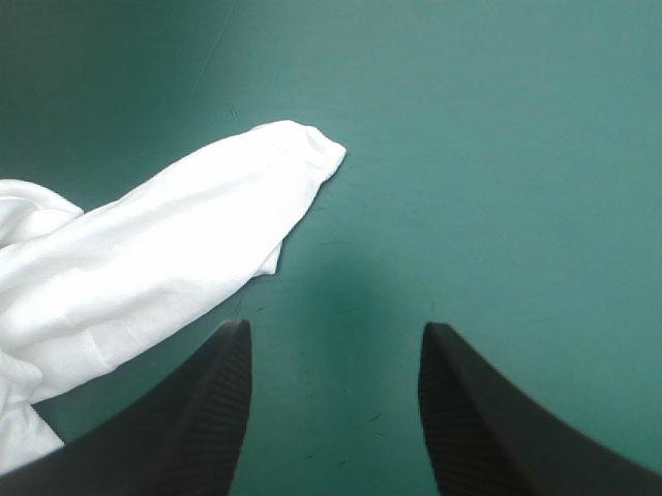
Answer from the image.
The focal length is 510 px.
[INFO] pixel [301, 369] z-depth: 301 mm
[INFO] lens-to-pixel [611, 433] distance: 294 mm
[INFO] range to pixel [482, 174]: 308 mm
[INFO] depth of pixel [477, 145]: 309 mm
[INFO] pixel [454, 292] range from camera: 303 mm
